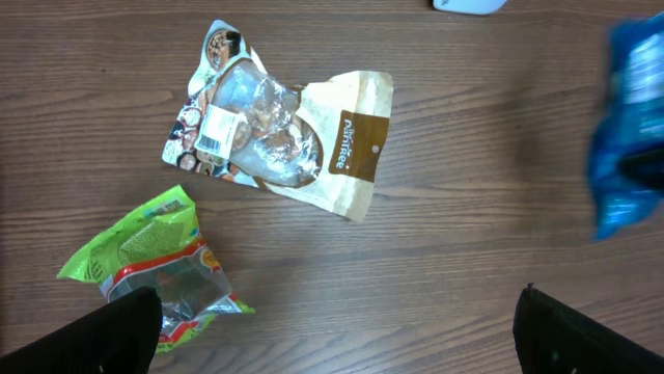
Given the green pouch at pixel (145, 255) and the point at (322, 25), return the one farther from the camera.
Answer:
Probably the point at (322, 25).
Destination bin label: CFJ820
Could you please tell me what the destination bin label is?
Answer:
The destination bin label is CFJ820.
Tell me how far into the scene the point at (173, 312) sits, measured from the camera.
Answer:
It's about 29 centimeters away.
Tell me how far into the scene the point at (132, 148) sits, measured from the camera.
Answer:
Roughly 36 centimeters.
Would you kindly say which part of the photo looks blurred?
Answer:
The blue item at the right edge.
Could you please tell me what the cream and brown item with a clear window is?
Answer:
It is a crumpled plastic food packet.
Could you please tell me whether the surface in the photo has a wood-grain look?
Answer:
Yes, the surface has a brown wood-grain look.
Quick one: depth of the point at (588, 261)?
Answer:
Close to 43 centimeters.
